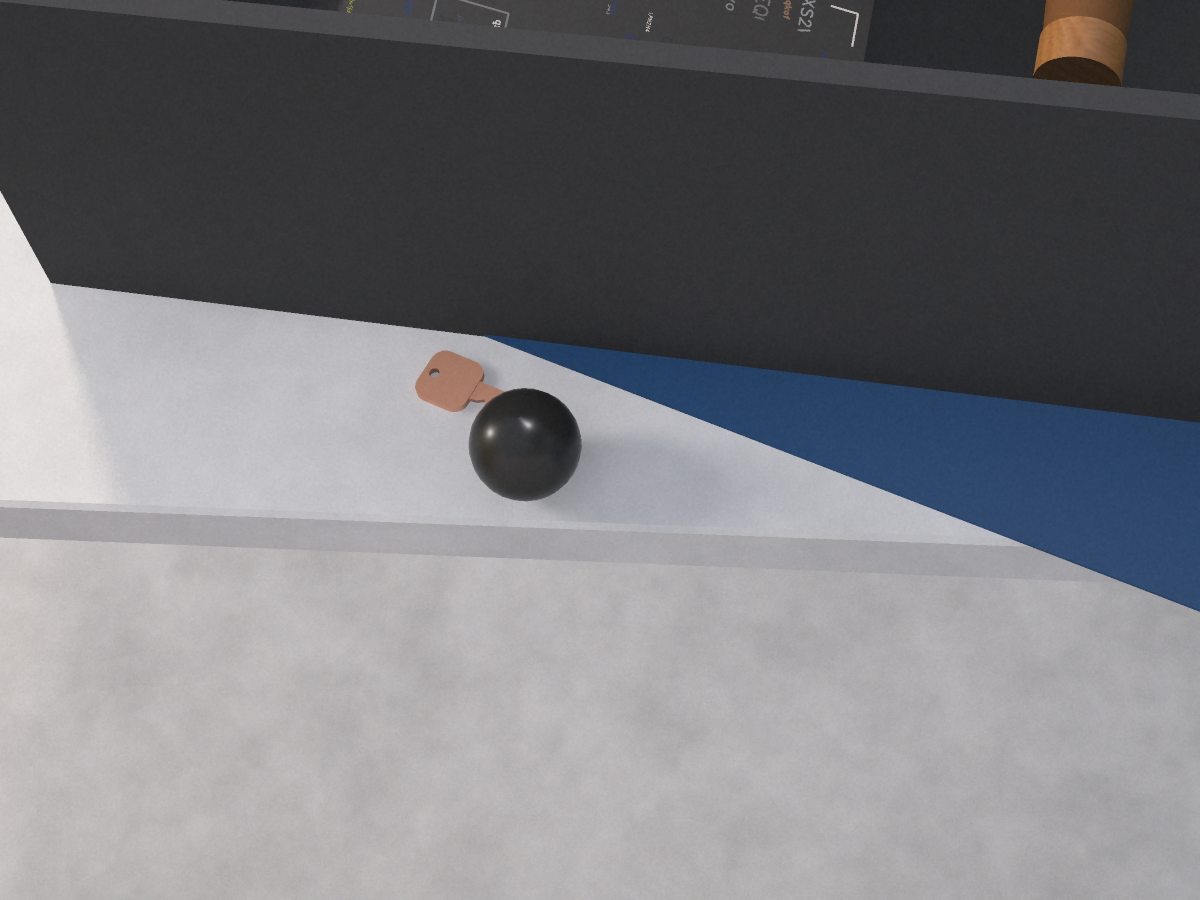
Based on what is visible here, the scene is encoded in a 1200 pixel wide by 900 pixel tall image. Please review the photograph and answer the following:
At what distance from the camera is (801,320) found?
2.764 feet

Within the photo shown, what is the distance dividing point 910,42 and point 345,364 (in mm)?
254

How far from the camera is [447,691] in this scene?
5.128 feet

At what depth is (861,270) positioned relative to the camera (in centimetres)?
80.8

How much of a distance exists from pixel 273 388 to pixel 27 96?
0.143m

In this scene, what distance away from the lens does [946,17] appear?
37.25 inches

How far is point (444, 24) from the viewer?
29.68 inches

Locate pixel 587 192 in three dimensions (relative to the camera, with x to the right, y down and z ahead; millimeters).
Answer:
(-4, -86, 802)

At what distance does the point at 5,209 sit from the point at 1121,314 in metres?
0.439

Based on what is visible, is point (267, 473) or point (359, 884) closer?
point (267, 473)

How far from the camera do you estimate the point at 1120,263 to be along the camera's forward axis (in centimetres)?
77.3

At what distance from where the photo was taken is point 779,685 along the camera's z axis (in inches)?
60.58

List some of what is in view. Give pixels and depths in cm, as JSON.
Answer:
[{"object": "ball", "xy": [525, 444], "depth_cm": 82.9}]

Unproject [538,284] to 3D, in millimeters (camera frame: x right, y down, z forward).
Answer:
(-22, -59, 859)

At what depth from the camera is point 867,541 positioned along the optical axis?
0.840 meters

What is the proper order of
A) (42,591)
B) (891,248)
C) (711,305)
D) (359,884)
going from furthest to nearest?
1. (42,591)
2. (359,884)
3. (711,305)
4. (891,248)

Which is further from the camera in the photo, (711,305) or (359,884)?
(359,884)

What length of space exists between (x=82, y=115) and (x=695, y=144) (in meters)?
0.217
